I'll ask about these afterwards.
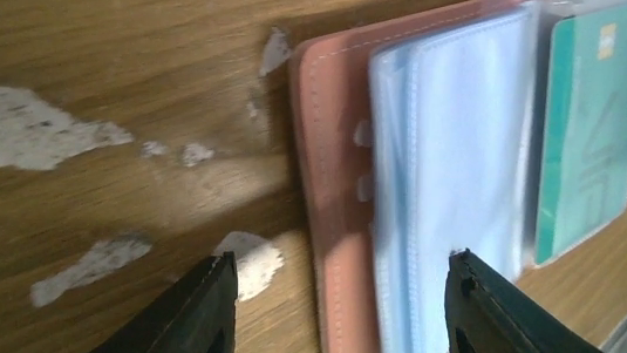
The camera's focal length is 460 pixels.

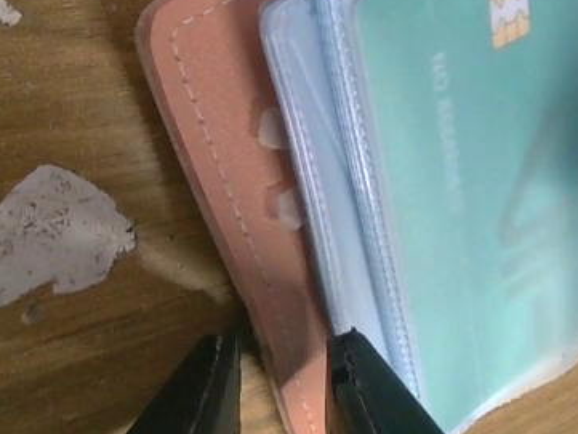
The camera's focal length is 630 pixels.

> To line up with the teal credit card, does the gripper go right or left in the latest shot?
Right.
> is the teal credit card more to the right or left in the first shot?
Right.
